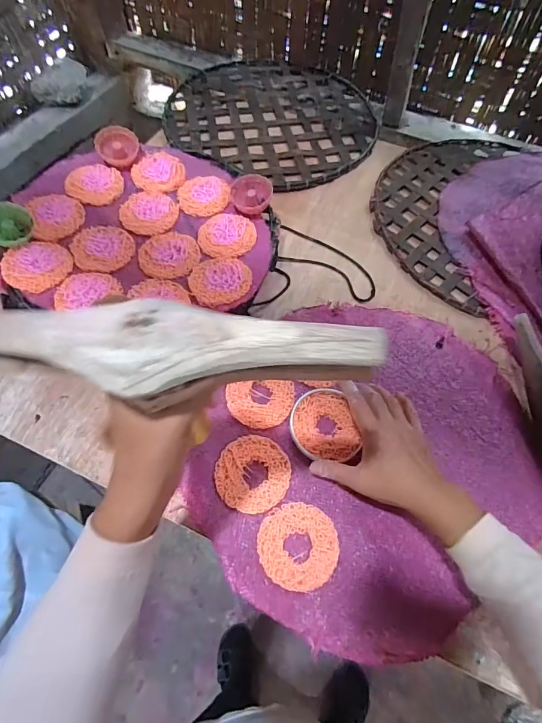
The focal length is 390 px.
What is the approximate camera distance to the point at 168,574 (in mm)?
1200

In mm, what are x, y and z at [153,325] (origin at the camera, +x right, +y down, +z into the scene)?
(-68, -21, 227)

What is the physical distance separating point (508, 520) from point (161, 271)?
1.616 ft

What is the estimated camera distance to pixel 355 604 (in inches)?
14.76

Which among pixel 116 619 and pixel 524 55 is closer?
pixel 116 619

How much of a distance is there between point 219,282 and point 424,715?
4.133ft

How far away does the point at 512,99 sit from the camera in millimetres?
753

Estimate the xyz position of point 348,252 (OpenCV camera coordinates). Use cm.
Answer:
(11.6, -16.5, 59.4)

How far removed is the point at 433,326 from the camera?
52.1 cm

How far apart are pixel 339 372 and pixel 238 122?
69.9 cm

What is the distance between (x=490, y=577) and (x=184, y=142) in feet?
2.540

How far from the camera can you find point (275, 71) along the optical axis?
84.5cm

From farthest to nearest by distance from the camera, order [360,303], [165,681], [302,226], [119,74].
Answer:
1. [165,681]
2. [119,74]
3. [302,226]
4. [360,303]

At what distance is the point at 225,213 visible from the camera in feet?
1.845

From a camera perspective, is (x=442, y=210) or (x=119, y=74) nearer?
(x=442, y=210)

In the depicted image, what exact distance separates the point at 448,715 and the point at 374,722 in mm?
199

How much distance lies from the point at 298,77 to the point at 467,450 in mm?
820

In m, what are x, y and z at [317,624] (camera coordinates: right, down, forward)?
(0.043, 0.242, 0.362)

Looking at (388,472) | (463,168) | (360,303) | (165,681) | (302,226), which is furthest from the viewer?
(165,681)

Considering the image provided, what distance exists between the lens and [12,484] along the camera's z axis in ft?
3.208

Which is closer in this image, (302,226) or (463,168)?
(302,226)

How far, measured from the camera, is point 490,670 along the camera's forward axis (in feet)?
1.200

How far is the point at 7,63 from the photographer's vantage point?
2.710ft
